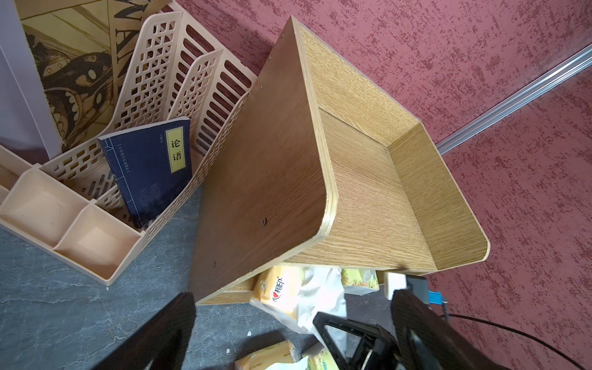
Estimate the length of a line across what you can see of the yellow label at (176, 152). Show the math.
Physical size ≈ 8.4 cm
Edges: (174, 128), (178, 170)
Size in pixels = √((178 - 174)² + (170 - 128)²) = 42 px
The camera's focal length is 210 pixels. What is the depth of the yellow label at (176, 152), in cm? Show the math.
Distance = focal length · physical size / size in pixels = 210 · 8.4 / 42 = 42.0 cm
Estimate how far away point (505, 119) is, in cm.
68.5
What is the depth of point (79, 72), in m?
0.284
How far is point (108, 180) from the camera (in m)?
0.411
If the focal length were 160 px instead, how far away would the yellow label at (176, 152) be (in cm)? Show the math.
Distance = focal length · physical size / size in pixels = 160 · 8.4 / 42 = 32.0 cm
